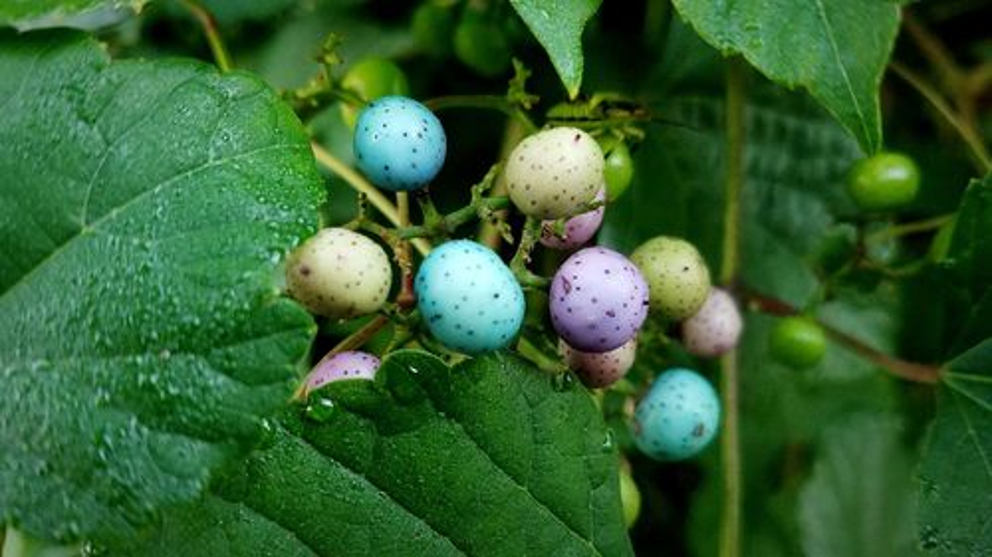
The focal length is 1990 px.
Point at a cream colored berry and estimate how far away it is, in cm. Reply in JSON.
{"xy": [340, 274], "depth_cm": 14.9}
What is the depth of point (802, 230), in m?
0.21
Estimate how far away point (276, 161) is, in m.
0.15
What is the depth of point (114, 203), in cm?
15.0
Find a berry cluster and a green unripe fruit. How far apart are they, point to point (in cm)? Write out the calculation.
Berry cluster: pixel (495, 286), depth ≈ 14.8 cm
Green unripe fruit: pixel (673, 276), depth ≈ 16.3 cm
Offset across the image ≈ 1.5 cm
Depth offset = 16.3 - 14.8 = 1.5 cm
Distance = sqrt(offset across the image^2 + depth offset^2) = sqrt(1.5^2 + 1.5^2) = 2.1 cm
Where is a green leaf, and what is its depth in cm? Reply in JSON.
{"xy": [423, 470], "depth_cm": 15.3}
